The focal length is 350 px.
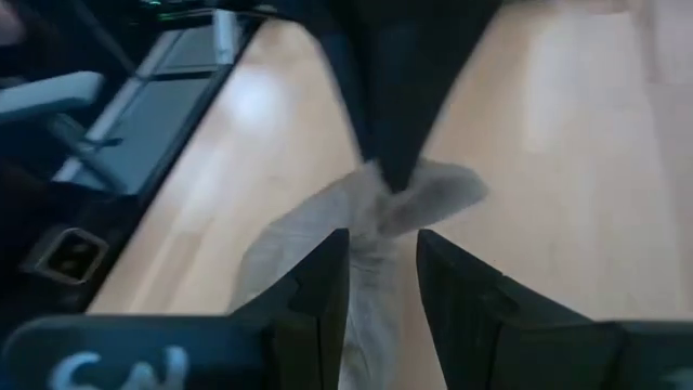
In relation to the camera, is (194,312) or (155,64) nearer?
(194,312)

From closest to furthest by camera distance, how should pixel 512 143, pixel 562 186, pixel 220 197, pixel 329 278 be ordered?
pixel 329 278, pixel 562 186, pixel 512 143, pixel 220 197

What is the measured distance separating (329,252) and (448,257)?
29 mm

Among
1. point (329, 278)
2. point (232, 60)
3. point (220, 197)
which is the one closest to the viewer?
point (329, 278)

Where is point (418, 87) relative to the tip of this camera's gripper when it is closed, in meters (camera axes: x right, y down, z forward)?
(0.012, -0.052, 0.001)

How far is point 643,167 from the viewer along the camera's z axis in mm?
266

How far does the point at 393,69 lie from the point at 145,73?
0.584 m

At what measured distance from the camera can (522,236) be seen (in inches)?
10.31

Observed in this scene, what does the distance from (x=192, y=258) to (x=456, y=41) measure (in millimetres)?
308

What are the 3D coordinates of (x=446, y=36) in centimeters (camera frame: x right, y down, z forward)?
(3.1, -4.8, 10.7)

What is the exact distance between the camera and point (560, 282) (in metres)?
0.239

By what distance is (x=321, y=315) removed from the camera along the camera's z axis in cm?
6.3

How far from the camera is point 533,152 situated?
0.299 m

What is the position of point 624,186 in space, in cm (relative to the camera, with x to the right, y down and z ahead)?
(20.9, -0.5, 26.2)

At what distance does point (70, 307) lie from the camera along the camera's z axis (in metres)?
0.330

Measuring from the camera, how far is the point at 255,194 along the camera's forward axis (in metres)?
0.357

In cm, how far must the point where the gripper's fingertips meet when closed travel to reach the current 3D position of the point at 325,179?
23.8

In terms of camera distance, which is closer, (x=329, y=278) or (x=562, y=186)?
(x=329, y=278)

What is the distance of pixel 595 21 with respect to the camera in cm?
36.2

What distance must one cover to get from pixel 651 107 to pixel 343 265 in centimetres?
33.9

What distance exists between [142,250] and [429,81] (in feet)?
1.157

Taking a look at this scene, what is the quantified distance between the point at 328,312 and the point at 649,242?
0.268 meters

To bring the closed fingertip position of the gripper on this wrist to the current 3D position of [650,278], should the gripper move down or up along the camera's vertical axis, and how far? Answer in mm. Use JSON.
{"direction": "down", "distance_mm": 36}

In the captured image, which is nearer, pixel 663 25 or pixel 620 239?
pixel 620 239

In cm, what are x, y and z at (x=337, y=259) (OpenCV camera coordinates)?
(-0.2, 1.6, 8.4)

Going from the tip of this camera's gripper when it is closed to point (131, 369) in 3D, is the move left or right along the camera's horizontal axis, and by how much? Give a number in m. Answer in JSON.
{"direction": "left", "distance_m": 0.033}

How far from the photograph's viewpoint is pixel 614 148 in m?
0.280
